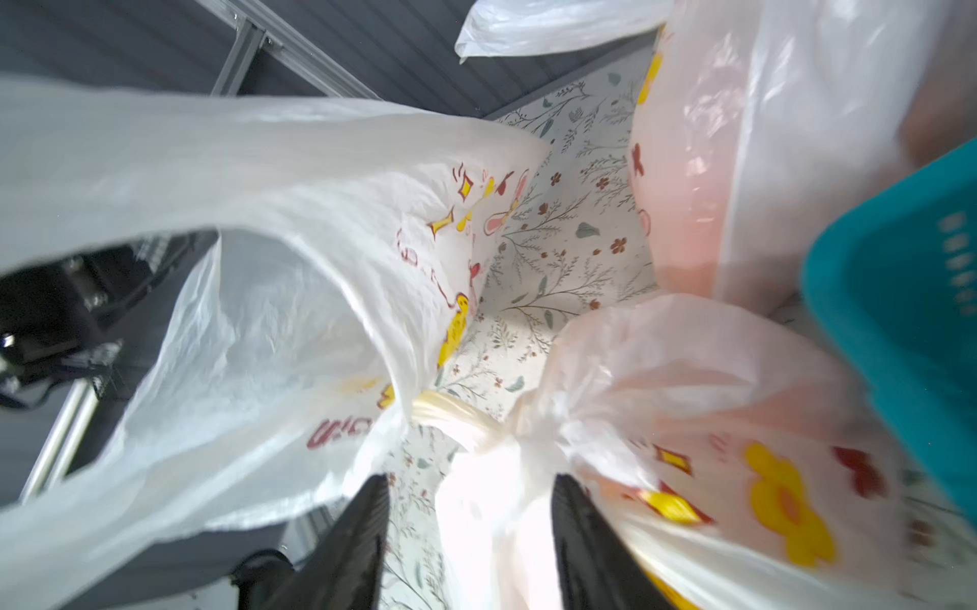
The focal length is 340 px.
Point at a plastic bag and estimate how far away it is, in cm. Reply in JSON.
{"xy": [714, 428], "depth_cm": 14.1}
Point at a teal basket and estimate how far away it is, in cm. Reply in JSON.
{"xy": [860, 261], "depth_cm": 13.9}
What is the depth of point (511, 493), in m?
0.141
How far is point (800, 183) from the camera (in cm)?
16.6
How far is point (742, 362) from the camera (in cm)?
15.0
